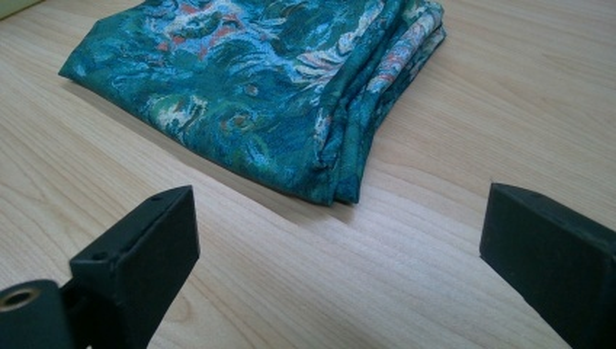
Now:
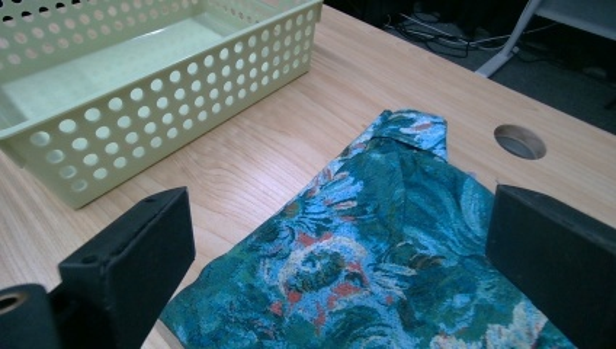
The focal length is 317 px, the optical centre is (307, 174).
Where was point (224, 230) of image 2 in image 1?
hidden
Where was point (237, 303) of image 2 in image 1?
[127, 45]
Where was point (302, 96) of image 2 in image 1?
out of view
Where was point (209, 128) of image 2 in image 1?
out of view
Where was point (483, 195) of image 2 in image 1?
out of view
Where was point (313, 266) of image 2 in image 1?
[196, 25]
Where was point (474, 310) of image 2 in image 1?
[331, 30]
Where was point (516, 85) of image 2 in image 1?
out of view
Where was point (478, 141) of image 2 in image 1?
out of view
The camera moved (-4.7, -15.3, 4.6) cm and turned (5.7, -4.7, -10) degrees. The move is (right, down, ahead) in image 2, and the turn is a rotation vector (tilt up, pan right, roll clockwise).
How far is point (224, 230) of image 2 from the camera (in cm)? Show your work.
Same point in image 1: hidden, so can't triangulate
Estimated depth ≈ 22.9 cm
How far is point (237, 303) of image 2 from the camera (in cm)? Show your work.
Same point in image 1: (127, 45)
Lens distortion: small
Corrected for the turn = (127, 45) rotated by (-5.7, 4.7, 10) degrees = (186, 60)
Parallax in y = 60 - 303 = -243 px
Pixels from centre = 60 - 174 = -114 px
Depth = (focal length × move down - pixels from centre × move ahead) / parallax = (317 × (-15.3) - (-114) × 4.6) / (-243) = (-4850.1 - (-524.4)) / (-243) = -4325.7 / (-243) = 17.8 cm
